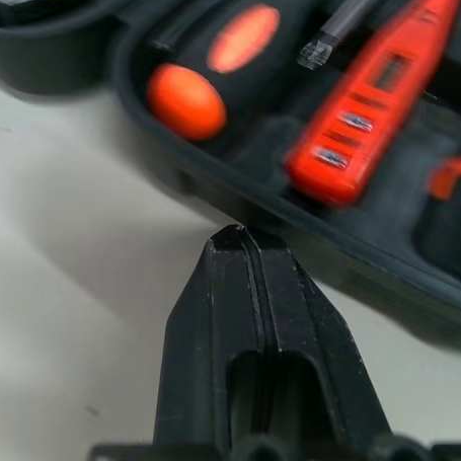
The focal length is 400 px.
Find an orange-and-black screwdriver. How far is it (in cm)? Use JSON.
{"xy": [331, 164], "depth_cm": 9.0}
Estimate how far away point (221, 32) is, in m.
0.108
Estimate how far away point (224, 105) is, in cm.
10.3
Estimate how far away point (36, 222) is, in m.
0.104
